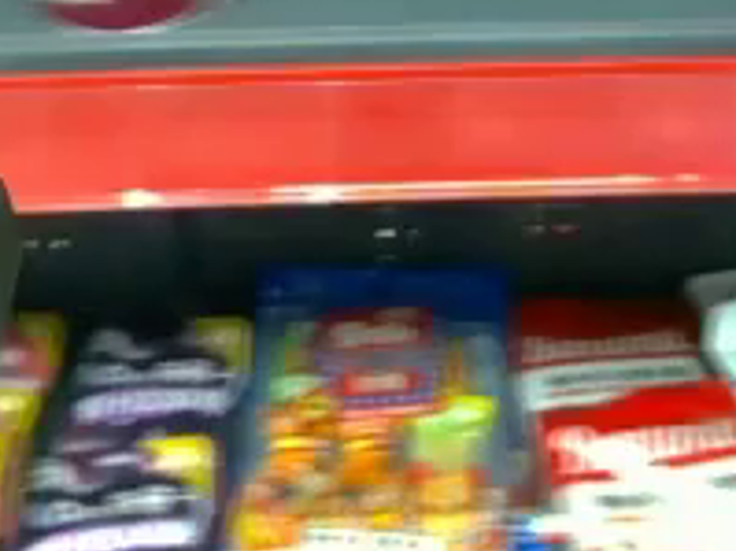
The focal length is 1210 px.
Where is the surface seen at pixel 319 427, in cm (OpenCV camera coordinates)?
(-2.8, 9.2, 72.2)

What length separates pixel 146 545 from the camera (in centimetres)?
69.3

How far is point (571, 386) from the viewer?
29.56 inches

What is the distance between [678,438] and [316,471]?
212mm

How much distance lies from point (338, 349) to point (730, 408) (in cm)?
24.1

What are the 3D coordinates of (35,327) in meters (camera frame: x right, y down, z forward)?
(-0.220, 0.036, 0.806)

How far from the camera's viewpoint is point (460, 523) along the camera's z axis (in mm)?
680

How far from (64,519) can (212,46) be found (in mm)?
438

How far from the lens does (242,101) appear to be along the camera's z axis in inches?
13.75

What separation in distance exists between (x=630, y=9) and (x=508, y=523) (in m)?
0.393

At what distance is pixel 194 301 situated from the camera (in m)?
0.817

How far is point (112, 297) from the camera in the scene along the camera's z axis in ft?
2.708

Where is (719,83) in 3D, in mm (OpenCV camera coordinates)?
(101, -55, 344)

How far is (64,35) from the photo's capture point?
1.173ft

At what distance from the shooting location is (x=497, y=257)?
32.53 inches

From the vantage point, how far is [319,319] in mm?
778

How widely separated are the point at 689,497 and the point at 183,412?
12.19 inches

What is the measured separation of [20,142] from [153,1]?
5.6cm
